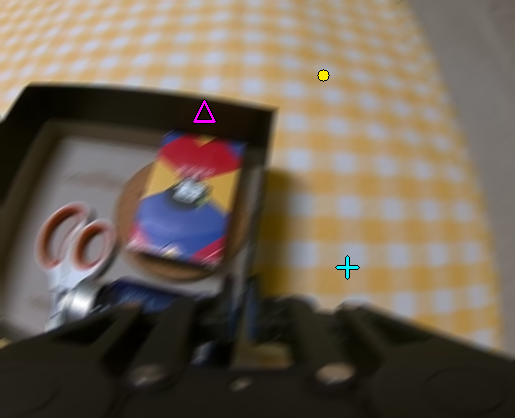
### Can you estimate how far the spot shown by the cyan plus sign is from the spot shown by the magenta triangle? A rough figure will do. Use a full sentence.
The straight-line distance between the spot shown by the magenta triangle and the spot shown by the cyan plus sign is 15 centimetres.

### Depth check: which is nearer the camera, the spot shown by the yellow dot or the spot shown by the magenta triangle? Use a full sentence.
Weighing the spot shown by the yellow dot against the spot shown by the magenta triangle for camera distance, the nearer is the spot shown by the magenta triangle.

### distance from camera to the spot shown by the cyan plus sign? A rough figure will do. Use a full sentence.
The distance from the camera to the spot shown by the cyan plus sign is 23 centimetres.

